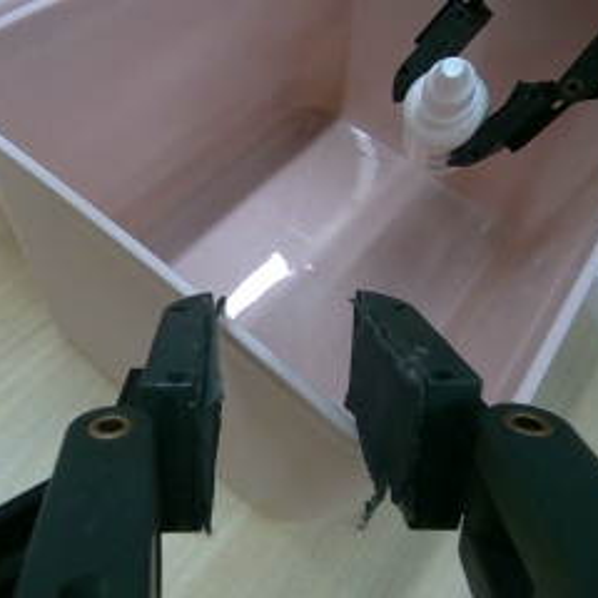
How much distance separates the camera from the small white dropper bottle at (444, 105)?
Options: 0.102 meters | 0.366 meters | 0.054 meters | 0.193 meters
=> 0.193 meters
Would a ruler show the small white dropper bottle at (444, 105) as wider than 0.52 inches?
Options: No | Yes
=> Yes
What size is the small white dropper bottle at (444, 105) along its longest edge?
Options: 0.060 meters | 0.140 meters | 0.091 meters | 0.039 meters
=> 0.039 meters
